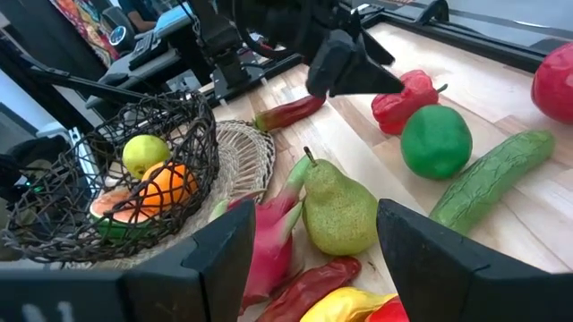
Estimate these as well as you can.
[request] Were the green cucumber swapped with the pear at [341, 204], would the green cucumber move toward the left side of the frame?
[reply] yes
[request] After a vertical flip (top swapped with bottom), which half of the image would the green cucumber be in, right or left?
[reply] right
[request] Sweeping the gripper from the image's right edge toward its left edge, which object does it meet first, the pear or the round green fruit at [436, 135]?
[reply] the round green fruit
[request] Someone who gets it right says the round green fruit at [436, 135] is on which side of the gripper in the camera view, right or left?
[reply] right
